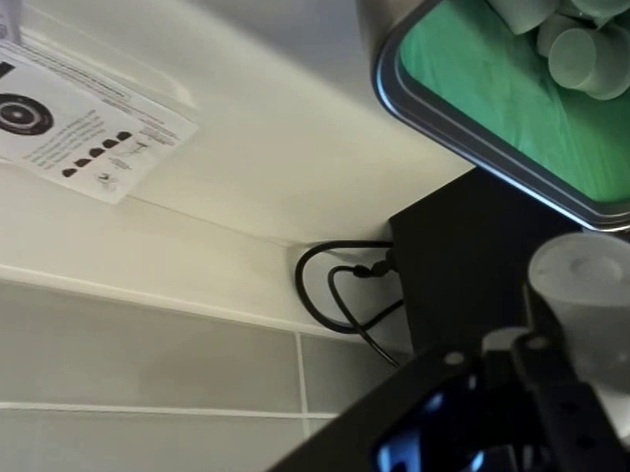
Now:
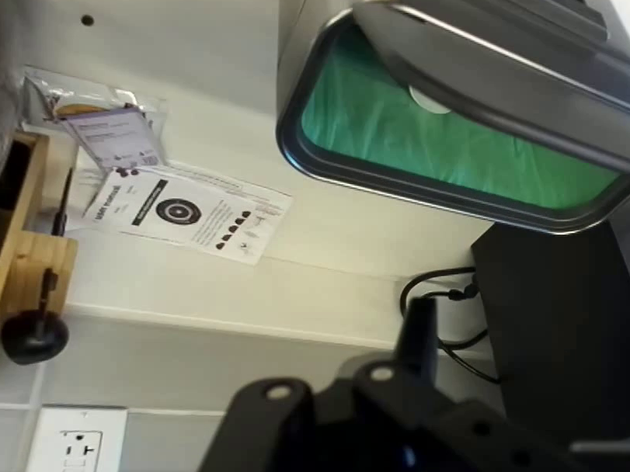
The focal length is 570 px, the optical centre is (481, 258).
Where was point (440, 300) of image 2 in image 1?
[340, 275]
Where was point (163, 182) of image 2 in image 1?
[6, 66]
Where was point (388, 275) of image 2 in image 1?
[280, 239]
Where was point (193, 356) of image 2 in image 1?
[17, 324]
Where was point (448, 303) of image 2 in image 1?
[350, 279]
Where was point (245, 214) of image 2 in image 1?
[122, 136]
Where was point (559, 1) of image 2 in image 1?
out of view
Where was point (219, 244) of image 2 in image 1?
[68, 169]
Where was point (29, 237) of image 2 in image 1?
out of view
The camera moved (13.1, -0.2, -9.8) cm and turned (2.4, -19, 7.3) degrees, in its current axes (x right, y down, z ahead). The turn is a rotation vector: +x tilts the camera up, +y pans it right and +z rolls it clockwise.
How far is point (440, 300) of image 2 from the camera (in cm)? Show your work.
In image 1: (340, 275)
Lens distortion: small
Corrected for the turn = (340, 275) rotated by (-2.4, 19, -7.3) degrees = (536, 304)
Parallax in x = 536 - 440 = 96 px
Pixels from centre = 536 - 481 = 55 px
Depth = (focal length * move right - pixels from centre * move ahead) / parallax = (570 * 13.1 - 55 * (-9.8)) / 96 = (7467 - (-539)) / 96 = 8006 / 96 = 83.4 cm
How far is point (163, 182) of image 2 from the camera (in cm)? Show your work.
In image 1: (6, 66)
Lens distortion: small
Corrected for the turn = (6, 66) rotated by (-2.4, 19, -7.3) degrees = (253, 164)
Parallax in x = 253 - 163 = 90 px
Pixels from centre = 253 - 481 = -228 px
Depth = (focal length * move right - pixels from centre * move ahead) / parallax = (570 * 13.1 - (-228) * (-9.8)) / 90 = (7467 - 2234.4) / 90 = 5232.6 / 90 = 58.1 cm
